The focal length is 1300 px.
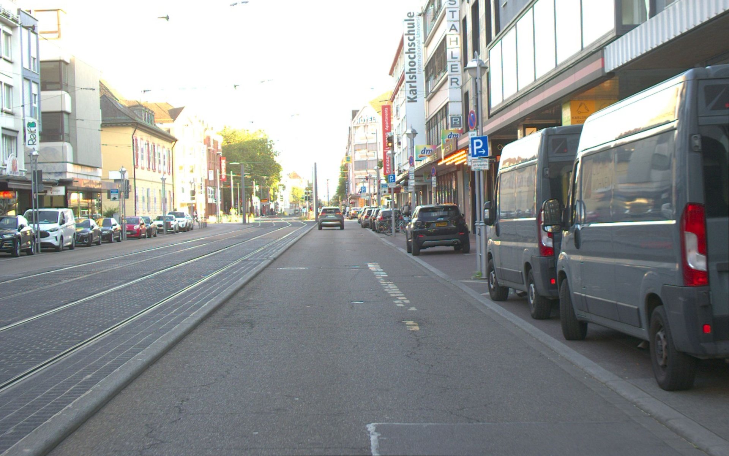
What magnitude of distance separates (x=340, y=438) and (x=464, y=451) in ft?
3.05

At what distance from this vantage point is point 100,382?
35.3 ft

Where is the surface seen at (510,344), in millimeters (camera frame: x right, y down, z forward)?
(1642, 1326, 14344)

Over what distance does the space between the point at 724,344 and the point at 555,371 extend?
2.93 m

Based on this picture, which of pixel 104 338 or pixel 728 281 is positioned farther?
pixel 104 338

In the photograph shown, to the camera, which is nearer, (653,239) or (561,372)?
(653,239)

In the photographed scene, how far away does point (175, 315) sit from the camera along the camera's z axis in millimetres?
17484

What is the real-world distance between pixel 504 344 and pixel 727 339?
17.1 feet

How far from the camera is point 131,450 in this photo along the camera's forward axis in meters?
8.17

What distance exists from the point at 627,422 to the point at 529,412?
74cm

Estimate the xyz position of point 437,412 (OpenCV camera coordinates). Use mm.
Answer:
(560, 1390, 9659)

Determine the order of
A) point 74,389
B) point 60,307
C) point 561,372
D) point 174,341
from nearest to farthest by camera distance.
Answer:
point 74,389
point 561,372
point 174,341
point 60,307

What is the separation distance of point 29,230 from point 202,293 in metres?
31.5

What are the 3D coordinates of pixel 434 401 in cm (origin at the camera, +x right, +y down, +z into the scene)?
(56, 138, 1017)

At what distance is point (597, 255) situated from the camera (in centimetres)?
1301

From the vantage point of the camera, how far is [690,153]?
9441 millimetres

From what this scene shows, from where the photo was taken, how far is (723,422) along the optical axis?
29.2 ft

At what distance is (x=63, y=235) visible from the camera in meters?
58.3

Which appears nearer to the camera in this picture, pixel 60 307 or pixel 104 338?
pixel 104 338

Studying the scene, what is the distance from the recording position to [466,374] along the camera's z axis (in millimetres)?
11740

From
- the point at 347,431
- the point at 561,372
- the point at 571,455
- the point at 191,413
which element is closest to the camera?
the point at 571,455

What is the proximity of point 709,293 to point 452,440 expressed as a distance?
7.44 ft

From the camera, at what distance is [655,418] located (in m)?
9.44
